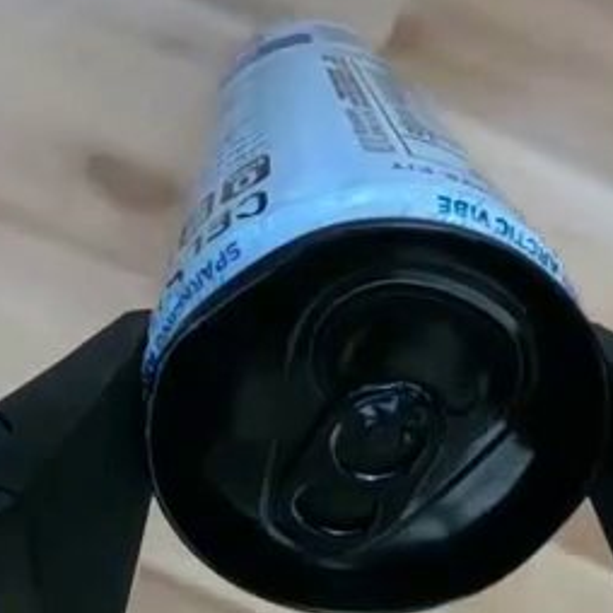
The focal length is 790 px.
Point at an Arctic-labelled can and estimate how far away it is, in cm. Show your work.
Pixel: (377, 370)
Edges: (169, 273), (604, 401)
Size in pixels = √((604 - 169)² + (401 - 273)²) = 453 px
Actual size ≈ 5.3 cm
Distance = focal length · actual size / size in pixels = 790 · 5.3 / 453 = 9.2 cm
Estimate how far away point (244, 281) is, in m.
0.085
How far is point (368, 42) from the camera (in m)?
0.234
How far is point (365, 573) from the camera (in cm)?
9.6
